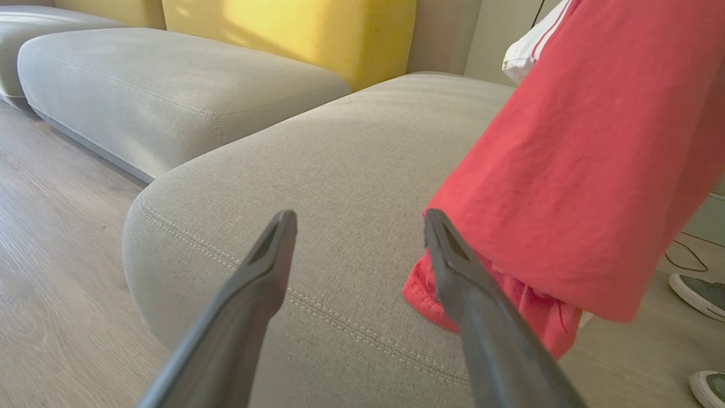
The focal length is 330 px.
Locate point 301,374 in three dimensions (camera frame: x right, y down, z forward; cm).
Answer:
(-5.8, 16.1, 31.6)

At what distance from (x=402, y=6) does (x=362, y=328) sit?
1039 mm

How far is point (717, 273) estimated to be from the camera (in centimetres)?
90.6

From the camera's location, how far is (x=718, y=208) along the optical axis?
0.99m

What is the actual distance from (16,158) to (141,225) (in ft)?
3.66

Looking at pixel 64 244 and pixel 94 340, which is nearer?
pixel 94 340

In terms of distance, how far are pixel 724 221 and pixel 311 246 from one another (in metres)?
1.41

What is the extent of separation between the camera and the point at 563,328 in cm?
16.3

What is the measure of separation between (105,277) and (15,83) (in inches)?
42.45

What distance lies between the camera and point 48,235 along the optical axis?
2.580 feet

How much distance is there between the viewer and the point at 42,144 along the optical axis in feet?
3.72

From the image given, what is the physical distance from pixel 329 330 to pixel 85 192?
3.342 ft

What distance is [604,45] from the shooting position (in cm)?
15.1

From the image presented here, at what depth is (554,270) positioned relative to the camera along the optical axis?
0.16 m

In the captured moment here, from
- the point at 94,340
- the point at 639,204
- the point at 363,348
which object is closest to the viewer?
the point at 639,204

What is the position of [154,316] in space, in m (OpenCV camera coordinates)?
(-0.274, 0.148, 0.435)

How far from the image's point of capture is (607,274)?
149mm

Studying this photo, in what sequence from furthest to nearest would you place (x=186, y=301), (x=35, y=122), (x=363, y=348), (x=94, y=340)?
(x=35, y=122), (x=94, y=340), (x=186, y=301), (x=363, y=348)

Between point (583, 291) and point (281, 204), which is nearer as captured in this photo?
point (583, 291)

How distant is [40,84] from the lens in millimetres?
1010

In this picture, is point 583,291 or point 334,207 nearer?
point 583,291

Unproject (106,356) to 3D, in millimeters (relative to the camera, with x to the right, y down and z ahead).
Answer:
(-446, 267, 570)

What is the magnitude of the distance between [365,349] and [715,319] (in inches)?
39.56
